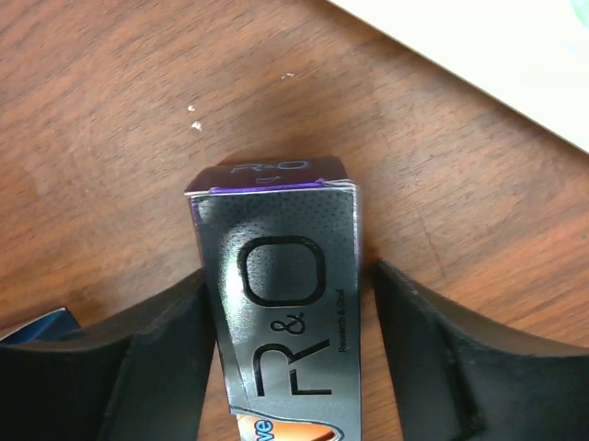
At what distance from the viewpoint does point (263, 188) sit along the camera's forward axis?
9.9cm

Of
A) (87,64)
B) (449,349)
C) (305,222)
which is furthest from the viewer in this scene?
(87,64)

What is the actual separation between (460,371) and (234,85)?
0.362 feet

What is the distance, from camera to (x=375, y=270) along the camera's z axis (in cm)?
15.0

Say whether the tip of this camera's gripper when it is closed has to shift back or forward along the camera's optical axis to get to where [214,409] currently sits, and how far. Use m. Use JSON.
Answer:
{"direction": "forward", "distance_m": 0.029}

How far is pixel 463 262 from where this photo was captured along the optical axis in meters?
0.151

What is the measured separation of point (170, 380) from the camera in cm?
9.2

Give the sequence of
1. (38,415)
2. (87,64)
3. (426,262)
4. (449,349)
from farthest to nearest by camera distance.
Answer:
1. (426,262)
2. (87,64)
3. (449,349)
4. (38,415)

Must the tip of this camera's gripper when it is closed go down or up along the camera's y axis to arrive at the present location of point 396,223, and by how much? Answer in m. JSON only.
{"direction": "up", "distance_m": 0.019}

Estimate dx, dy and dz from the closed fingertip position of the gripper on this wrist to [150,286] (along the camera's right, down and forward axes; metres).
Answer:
(-0.063, 0.008, 0.004)

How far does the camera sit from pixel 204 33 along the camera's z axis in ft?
0.395

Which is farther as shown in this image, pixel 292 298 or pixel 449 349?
pixel 292 298

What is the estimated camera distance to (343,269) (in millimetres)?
106

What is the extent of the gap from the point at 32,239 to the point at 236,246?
10.0 cm

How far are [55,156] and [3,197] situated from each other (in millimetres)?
29

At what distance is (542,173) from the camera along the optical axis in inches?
5.41

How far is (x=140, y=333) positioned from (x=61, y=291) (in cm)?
10.4

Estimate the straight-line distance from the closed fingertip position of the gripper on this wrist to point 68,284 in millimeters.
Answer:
99

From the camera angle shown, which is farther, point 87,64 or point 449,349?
point 87,64

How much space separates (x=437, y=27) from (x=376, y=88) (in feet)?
0.085

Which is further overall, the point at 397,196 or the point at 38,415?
the point at 397,196

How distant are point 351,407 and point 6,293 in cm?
15.1

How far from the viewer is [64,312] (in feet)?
0.511

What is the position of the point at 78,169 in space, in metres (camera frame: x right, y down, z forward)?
(-0.085, -0.022, 0.136)

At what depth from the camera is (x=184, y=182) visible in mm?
138

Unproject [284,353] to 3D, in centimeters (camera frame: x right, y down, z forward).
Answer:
(-0.6, 4.2, 11.8)

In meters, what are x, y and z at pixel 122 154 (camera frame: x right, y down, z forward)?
(-0.067, -0.027, 0.134)
